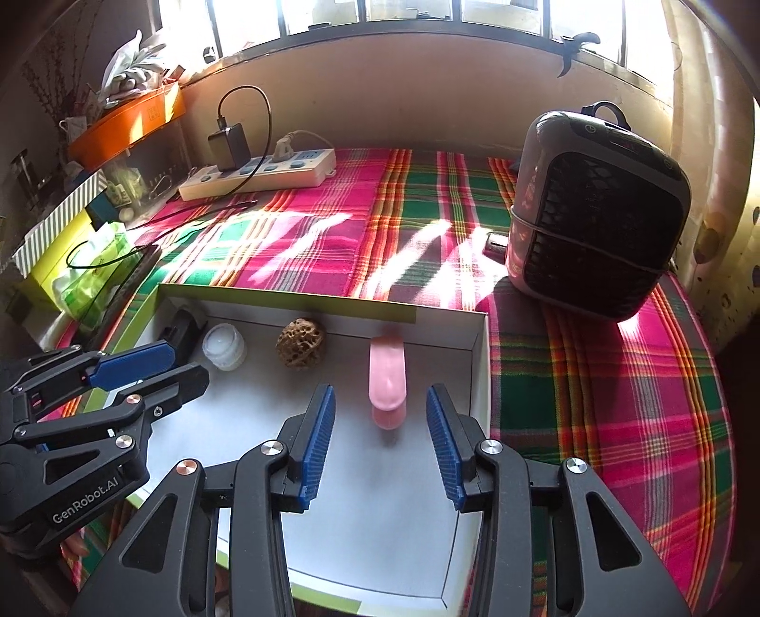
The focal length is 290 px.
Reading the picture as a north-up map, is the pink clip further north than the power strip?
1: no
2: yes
1
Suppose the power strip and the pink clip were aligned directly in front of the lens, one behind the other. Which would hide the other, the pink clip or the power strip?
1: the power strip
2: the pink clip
2
